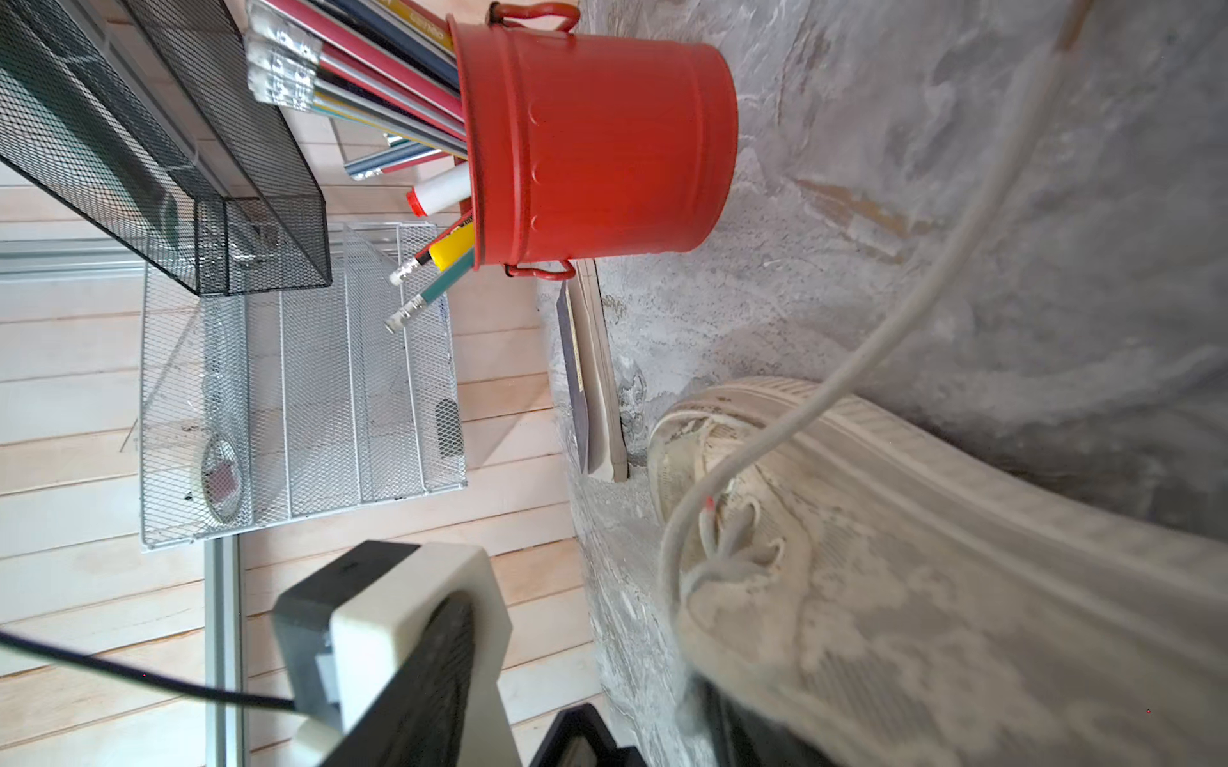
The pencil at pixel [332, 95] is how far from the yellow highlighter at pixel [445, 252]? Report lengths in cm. 7.1 cm
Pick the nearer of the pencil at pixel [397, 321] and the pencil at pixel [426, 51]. the pencil at pixel [426, 51]
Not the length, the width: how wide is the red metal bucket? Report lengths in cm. 11.4 cm
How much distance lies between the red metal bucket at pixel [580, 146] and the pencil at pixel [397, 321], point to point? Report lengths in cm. 10.8 cm
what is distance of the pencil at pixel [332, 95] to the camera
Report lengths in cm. 16.2 cm
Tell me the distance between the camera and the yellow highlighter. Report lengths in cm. 21.4 cm
